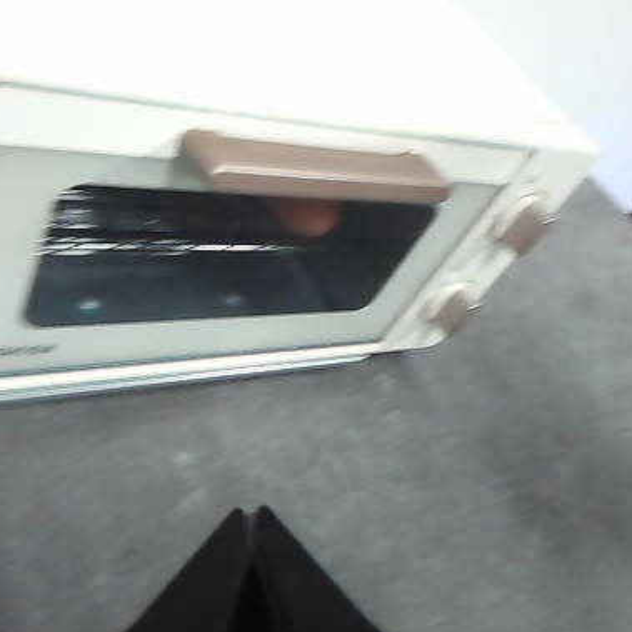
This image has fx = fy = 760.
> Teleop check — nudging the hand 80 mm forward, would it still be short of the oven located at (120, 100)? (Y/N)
Y
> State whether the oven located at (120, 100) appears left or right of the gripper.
left
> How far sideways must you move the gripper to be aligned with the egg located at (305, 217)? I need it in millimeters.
26 mm right
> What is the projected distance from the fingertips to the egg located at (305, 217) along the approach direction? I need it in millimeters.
276 mm
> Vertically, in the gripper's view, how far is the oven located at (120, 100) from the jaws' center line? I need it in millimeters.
58 mm up
